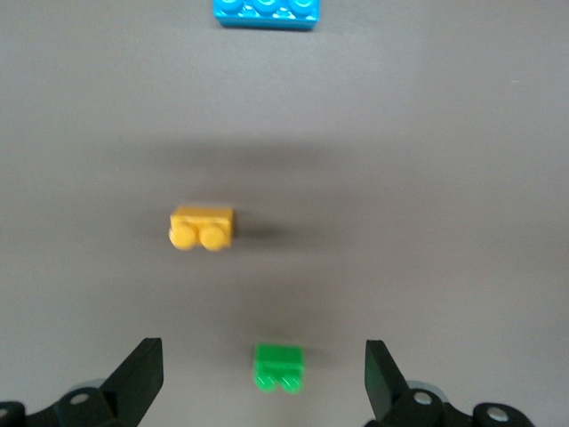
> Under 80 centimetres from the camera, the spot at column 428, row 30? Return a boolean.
True
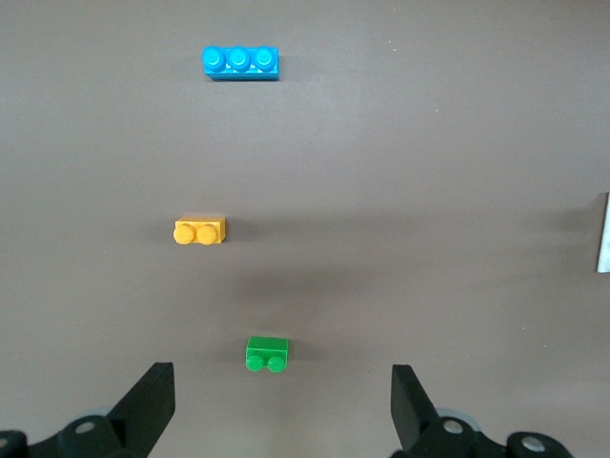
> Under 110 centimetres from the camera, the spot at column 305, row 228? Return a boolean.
True
